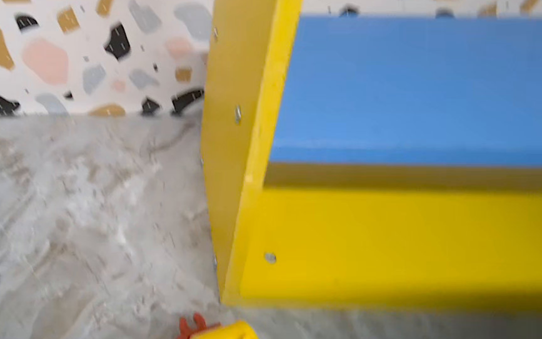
Operator: In this picture, how far from the camera is point 182,299? Answer in a sentence.
Robot: Its depth is about 12.8 inches.
Operator: I need to know which of point 511,273 and point 240,192 is farther from the camera. Answer in a sentence.
Robot: Point 511,273 is farther.
Operator: Does point 80,307 sit beyond the 27 inches mark from the camera? True or false?
Robot: False.
Operator: Between point 526,114 and point 496,234, which is nearer the lens? Answer in a sentence.
Robot: It's point 526,114.
